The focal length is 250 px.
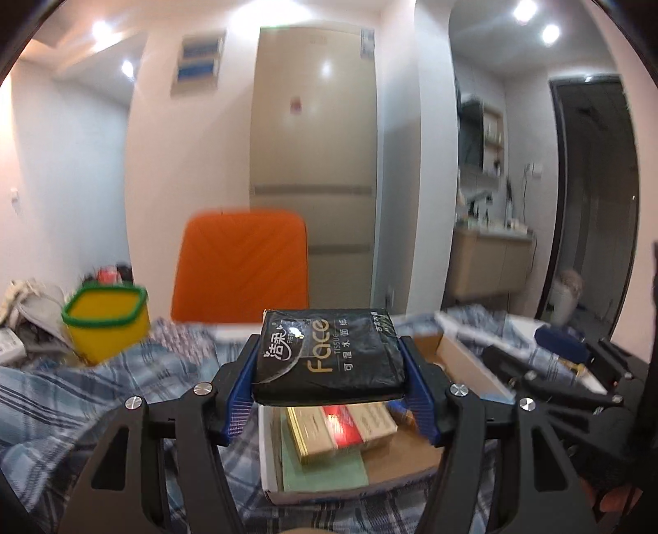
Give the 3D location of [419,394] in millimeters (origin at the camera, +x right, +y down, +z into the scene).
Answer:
(32, 43, 78)

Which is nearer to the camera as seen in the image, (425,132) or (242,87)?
(425,132)

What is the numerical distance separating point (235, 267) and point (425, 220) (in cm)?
95.4

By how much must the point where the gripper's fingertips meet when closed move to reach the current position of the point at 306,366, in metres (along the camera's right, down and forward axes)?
(-0.009, 0.002, -0.034)

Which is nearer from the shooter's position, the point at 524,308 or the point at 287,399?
the point at 287,399

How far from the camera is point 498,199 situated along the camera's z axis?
1705 mm

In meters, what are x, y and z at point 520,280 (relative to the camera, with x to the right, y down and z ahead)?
(1.425, 0.044, 1.472)

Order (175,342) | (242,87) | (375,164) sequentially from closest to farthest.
(175,342) < (375,164) < (242,87)

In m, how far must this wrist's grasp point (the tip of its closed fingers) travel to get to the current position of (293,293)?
0.43

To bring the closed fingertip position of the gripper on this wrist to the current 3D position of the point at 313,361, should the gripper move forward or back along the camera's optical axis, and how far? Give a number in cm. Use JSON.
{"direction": "back", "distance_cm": 3.2}

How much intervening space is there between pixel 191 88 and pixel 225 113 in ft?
1.06

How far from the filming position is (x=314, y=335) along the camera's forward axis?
0.358ft

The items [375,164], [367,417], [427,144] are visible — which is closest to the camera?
[367,417]

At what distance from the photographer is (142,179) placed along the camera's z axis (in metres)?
1.19

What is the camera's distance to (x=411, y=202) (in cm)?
121.4

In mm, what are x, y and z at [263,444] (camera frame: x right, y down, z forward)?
(-49, 129, 156)

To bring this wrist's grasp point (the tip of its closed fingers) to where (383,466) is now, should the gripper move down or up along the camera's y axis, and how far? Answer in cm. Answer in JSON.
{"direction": "down", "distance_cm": 13.7}

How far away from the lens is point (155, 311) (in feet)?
4.83

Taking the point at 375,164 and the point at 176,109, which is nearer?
the point at 375,164

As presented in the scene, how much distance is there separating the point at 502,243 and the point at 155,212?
2.17 m

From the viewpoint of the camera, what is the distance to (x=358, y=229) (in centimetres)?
104.2

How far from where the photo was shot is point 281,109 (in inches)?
32.55

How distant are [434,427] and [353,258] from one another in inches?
40.37

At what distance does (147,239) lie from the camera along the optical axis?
1311 millimetres

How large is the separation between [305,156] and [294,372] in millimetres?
958

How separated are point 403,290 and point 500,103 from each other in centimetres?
196.3

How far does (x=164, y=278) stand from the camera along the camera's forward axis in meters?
1.42
